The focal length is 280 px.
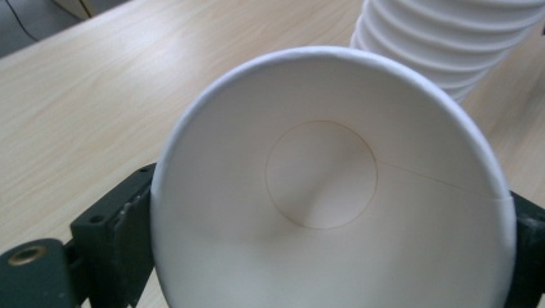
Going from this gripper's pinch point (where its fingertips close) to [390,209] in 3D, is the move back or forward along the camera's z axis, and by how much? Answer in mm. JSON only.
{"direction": "back", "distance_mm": 27}

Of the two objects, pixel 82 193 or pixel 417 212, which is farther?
pixel 82 193

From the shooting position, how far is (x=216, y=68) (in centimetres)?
30.5

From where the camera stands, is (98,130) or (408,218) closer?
(408,218)

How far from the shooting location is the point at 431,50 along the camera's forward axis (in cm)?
14.6

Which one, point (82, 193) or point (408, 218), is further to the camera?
point (82, 193)

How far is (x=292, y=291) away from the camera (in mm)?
87

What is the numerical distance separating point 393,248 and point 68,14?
1.599m

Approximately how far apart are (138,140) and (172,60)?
4.22 inches

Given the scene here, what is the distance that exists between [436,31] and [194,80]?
229 mm

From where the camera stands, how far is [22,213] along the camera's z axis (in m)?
0.220

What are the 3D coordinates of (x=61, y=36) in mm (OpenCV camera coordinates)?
(-254, -142, 332)

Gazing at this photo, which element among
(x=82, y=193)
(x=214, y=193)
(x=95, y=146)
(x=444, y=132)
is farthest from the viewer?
(x=95, y=146)

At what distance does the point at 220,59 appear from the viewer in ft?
1.029

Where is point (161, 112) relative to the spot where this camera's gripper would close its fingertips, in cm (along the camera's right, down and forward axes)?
(-11.9, -4.9, 16.1)

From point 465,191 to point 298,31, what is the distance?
1.053ft

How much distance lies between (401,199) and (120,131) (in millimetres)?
258

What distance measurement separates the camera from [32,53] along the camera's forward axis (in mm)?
316

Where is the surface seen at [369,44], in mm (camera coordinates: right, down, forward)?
(59, -67, 169)

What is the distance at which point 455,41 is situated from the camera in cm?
13.7

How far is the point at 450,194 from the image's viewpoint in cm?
6.6

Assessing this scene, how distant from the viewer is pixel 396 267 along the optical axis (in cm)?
7.9

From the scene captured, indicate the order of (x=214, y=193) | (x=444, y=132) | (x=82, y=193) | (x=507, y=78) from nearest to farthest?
(x=444, y=132) < (x=214, y=193) < (x=82, y=193) < (x=507, y=78)

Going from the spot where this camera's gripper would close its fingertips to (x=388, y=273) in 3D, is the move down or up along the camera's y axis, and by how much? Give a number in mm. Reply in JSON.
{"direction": "down", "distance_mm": 27}

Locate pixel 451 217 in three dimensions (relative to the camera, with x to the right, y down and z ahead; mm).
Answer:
(43, 15, 67)

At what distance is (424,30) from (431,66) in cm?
2.1

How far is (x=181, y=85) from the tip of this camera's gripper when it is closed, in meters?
0.222
